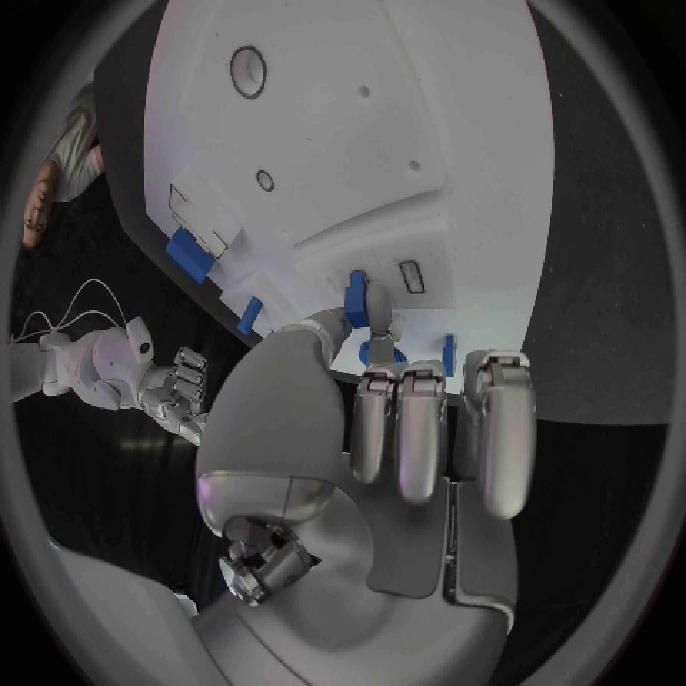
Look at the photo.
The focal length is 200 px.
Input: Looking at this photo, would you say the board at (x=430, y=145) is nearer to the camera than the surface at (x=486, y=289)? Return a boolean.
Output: true
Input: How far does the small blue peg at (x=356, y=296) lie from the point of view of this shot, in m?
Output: around 0.111 m
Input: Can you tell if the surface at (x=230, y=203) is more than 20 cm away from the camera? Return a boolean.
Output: false
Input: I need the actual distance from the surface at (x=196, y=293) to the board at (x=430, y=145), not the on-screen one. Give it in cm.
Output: around 50.5 cm
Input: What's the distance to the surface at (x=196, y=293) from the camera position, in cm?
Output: around 37.7 cm
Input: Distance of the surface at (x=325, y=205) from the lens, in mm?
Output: around 86 mm
